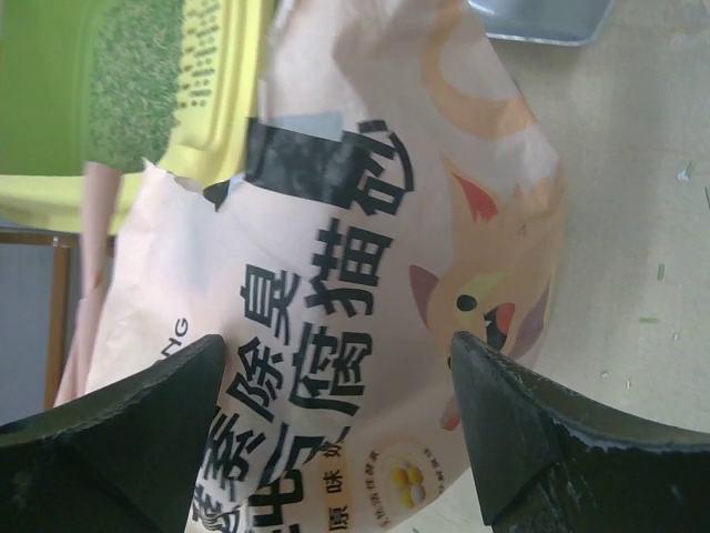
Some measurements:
> camera to point column 161, row 123 longer than camera to the crinkly pink bag at column 366, row 255?
(a) Yes (b) No
a
> Seen from the camera, which is farther off, point column 159, row 456 or point column 324, row 360?
(a) point column 324, row 360 (b) point column 159, row 456
a
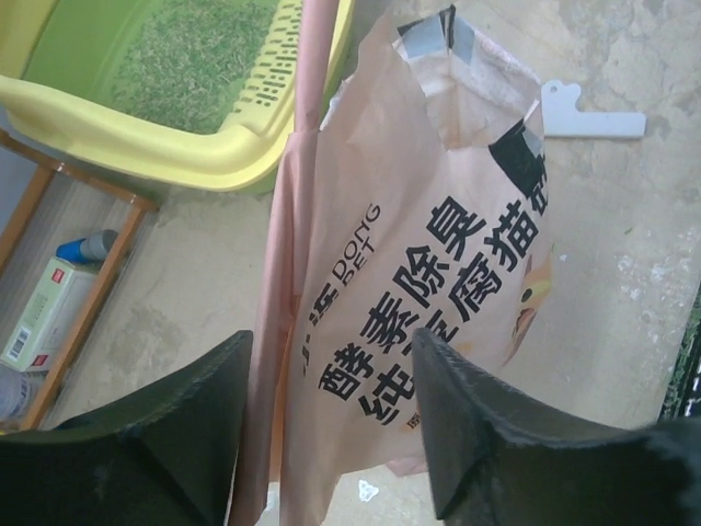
> camera to the white flat clip at column 581, row 115 longer than camera to the crinkled pink-tan printed bag at column 427, row 241?
(a) No (b) Yes
b
> Seen from the camera, which is farther off, point column 260, row 271 or point column 448, row 149?
(a) point column 260, row 271 (b) point column 448, row 149
a
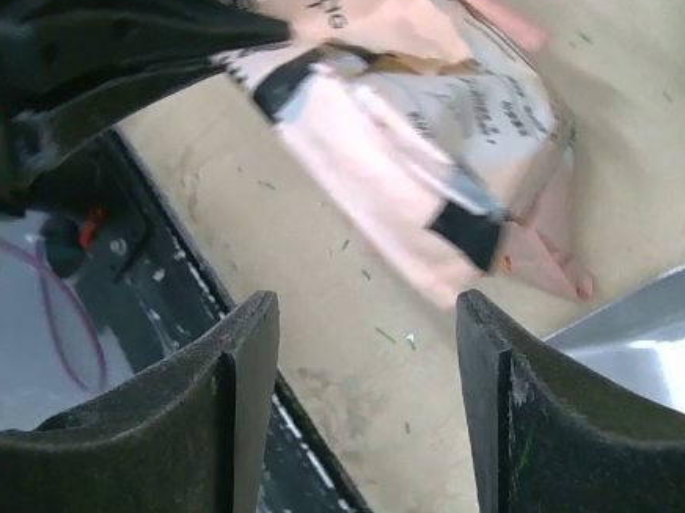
> camera to the bag at column 377, row 87 longer than camera to point column 280, row 196?
(a) No (b) Yes
a
> Seen from the camera, which is farther off, point column 454, row 109 or point column 239, row 115?
(a) point column 239, row 115 (b) point column 454, row 109
a
